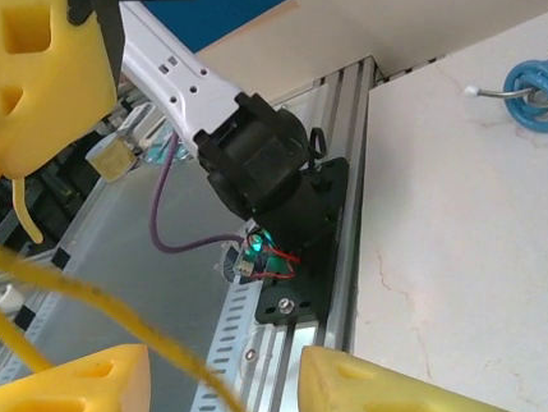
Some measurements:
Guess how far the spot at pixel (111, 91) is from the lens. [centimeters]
12 cm

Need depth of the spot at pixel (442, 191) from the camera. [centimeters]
44 cm

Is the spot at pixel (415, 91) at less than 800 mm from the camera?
yes

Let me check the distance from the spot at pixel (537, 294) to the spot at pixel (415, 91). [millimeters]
299 mm

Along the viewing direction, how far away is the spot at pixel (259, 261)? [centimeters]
48 cm

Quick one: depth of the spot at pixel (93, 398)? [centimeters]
7 cm

